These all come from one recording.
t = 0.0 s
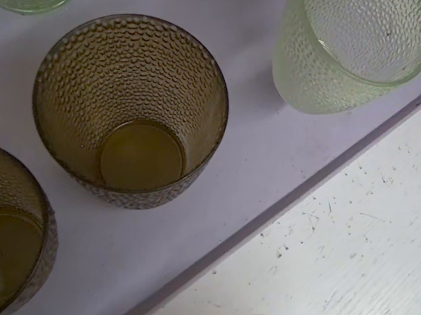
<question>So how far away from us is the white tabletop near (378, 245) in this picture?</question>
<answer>30.0 cm</answer>
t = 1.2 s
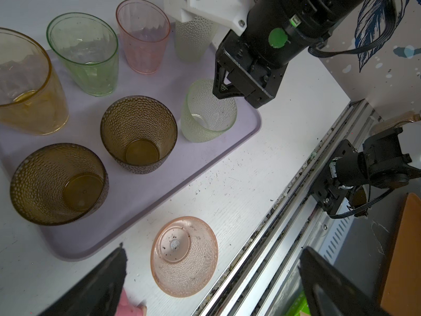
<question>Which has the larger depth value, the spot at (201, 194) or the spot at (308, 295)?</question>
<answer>The spot at (201, 194)</answer>
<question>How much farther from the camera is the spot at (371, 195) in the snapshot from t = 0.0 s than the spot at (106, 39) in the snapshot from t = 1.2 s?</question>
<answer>6.3 cm</answer>
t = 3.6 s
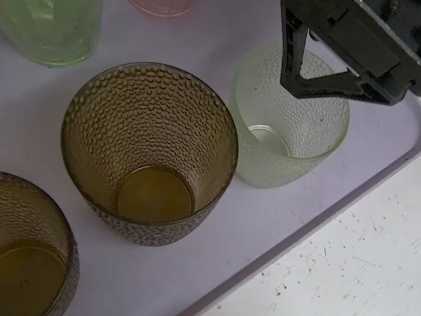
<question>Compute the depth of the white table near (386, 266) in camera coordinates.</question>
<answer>29.5 cm</answer>
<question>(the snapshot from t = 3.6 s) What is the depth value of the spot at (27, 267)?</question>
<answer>26.3 cm</answer>
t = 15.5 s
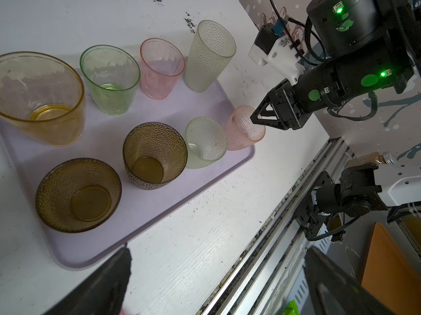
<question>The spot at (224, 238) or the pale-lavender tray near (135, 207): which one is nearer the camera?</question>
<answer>The pale-lavender tray near (135, 207)</answer>
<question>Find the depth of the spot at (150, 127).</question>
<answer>23.7 cm</answer>
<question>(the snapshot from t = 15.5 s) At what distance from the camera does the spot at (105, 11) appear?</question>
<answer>37.3 cm</answer>
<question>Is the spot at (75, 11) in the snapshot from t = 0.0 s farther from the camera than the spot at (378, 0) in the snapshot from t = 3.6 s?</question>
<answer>Yep</answer>
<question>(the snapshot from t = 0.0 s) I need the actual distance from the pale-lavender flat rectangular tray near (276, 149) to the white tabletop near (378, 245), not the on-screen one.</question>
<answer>9.8 cm</answer>
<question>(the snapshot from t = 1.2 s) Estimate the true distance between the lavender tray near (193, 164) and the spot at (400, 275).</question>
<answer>50.8 cm</answer>
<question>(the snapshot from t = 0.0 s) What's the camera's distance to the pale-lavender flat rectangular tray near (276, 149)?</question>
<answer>30.7 cm</answer>
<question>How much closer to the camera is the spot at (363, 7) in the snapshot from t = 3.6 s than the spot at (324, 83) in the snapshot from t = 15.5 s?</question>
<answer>8.8 cm</answer>
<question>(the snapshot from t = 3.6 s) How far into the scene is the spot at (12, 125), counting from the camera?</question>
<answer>29.8 cm</answer>
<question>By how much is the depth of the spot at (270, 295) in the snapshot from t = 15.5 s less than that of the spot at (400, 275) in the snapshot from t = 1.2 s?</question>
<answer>5.7 cm</answer>
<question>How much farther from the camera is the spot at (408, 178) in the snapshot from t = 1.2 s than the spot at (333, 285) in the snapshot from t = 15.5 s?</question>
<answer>21.8 cm</answer>
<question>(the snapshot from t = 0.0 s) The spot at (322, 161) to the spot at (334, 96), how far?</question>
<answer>9.7 cm</answer>
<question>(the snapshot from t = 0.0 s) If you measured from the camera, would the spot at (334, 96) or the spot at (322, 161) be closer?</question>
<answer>The spot at (334, 96)</answer>
